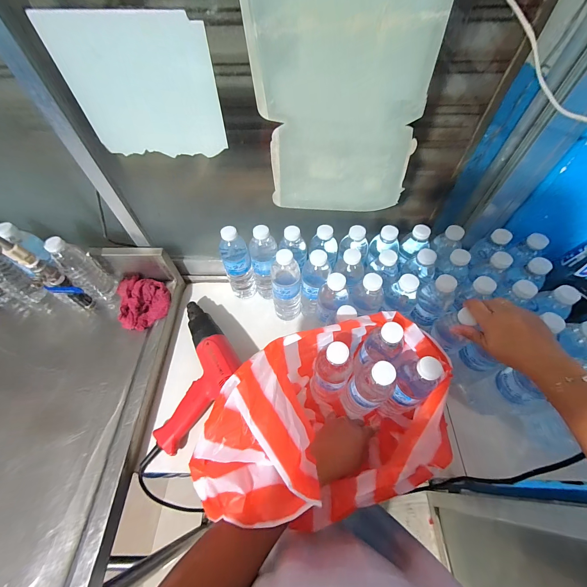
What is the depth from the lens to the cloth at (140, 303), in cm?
61.5
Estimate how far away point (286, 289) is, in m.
0.542
